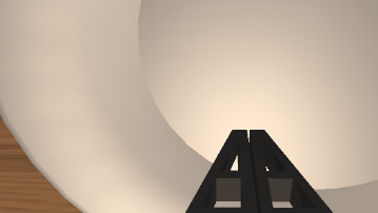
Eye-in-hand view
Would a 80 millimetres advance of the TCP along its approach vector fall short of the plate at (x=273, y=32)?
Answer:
no
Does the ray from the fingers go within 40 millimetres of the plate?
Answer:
yes
